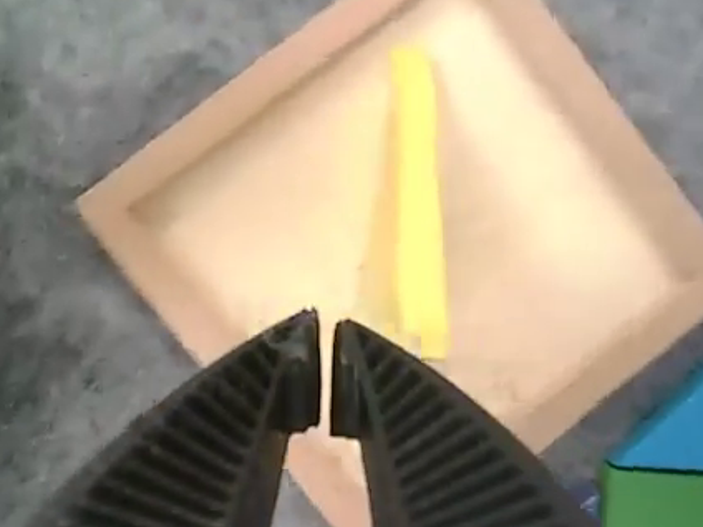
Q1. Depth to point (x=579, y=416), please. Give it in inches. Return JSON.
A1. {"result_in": 7.5}

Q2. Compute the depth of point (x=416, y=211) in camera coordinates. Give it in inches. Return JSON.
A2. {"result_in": 7.2}

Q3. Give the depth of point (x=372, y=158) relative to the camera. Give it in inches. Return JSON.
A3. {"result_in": 7.4}

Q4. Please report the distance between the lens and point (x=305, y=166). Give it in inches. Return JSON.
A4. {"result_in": 7.4}

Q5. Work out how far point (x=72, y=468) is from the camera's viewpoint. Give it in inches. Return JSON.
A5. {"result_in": 7.4}

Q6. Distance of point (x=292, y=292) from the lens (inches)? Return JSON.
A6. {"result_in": 7.4}

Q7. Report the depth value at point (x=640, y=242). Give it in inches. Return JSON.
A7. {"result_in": 7.7}

